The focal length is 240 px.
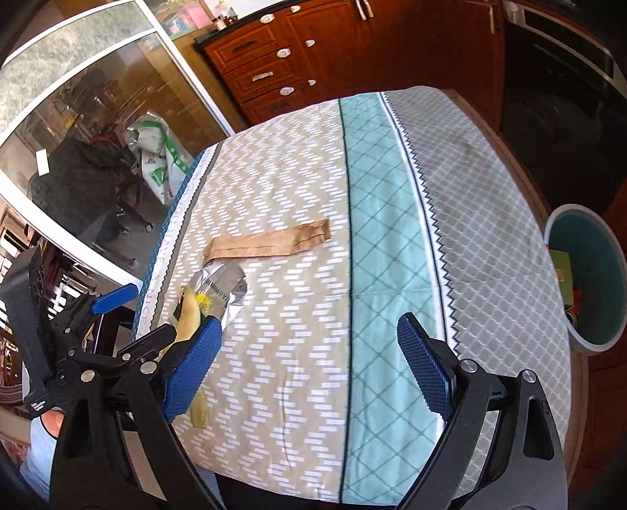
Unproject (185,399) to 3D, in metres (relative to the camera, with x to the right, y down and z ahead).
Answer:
(-0.045, 0.053, 0.067)

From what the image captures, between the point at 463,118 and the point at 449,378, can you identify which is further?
the point at 463,118

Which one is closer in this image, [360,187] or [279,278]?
[279,278]

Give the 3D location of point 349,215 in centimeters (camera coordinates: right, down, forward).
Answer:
(4.5, -4.3, 27.4)

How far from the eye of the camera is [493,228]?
0.200m

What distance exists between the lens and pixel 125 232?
1549mm

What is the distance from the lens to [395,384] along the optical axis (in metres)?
0.170

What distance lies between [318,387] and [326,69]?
1.345m

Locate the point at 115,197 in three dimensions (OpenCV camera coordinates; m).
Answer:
(-1.123, -0.318, 1.031)

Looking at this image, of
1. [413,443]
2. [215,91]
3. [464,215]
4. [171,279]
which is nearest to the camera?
[413,443]

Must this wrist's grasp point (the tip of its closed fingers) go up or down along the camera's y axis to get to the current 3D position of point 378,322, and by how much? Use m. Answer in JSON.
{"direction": "down", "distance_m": 0.025}

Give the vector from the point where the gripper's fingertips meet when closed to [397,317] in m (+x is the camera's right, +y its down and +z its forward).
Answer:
(0.076, 0.020, 0.068)

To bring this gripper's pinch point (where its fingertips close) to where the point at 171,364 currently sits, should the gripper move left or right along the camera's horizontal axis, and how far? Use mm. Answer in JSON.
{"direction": "left", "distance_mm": 50}

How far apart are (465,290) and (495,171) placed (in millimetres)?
166

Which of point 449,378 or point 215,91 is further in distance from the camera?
point 215,91

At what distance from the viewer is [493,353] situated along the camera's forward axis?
148 mm

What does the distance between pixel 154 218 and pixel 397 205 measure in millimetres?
1685

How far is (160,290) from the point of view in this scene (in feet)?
1.084

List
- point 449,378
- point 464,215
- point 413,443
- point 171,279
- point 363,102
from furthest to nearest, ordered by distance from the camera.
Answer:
point 363,102
point 171,279
point 464,215
point 413,443
point 449,378

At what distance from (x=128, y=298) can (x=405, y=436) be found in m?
0.303

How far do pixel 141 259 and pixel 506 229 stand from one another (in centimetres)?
172.1

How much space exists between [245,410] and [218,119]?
1.237 m

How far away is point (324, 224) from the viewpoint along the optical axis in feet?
0.826

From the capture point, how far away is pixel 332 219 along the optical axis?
27.7 cm

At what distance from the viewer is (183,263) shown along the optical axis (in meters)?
0.340

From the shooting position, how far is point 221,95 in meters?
1.070

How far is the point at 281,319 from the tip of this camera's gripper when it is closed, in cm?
11.7
